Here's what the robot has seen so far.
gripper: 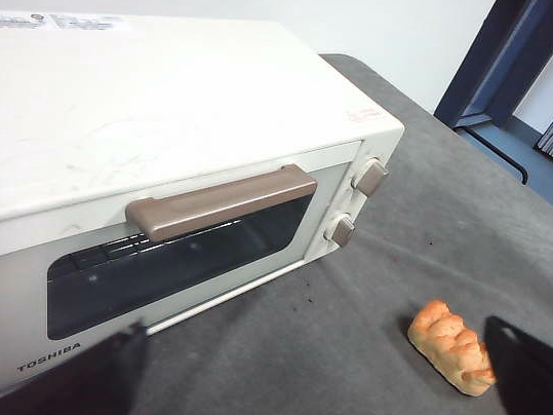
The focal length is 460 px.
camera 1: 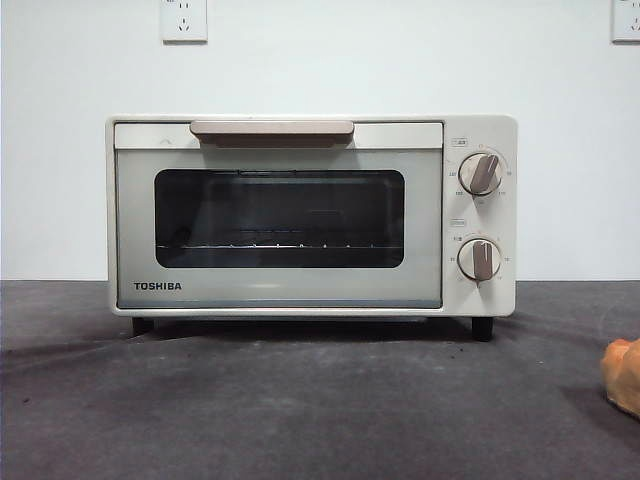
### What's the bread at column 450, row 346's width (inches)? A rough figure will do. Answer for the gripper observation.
2 inches

